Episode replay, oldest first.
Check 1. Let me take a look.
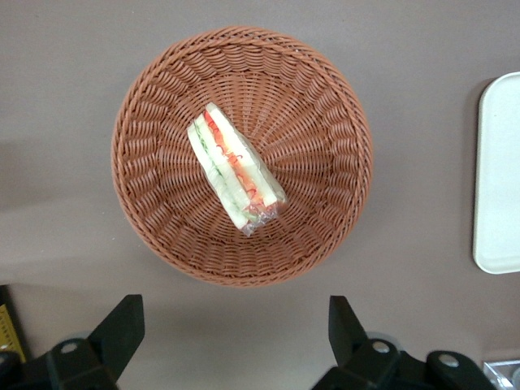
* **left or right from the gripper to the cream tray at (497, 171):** right
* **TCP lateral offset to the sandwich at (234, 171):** left: 0.014 m
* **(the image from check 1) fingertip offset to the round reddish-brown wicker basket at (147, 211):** left: 0.125 m, up: 0.002 m, forward: 0.219 m
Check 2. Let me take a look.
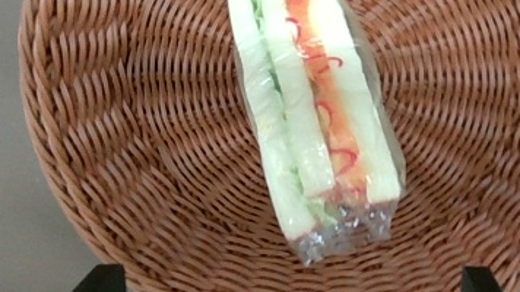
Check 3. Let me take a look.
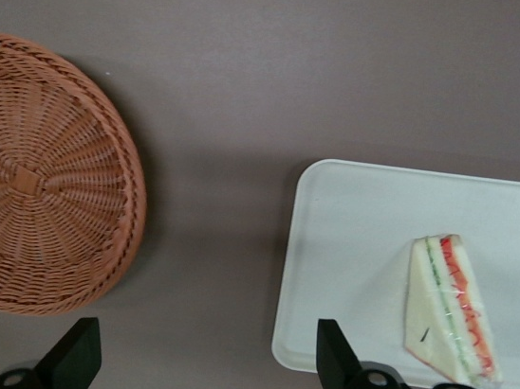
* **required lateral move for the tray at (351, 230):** right
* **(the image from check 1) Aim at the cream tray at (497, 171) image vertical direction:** up
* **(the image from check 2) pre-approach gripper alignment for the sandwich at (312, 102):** right: 0.002 m, up: 0.039 m
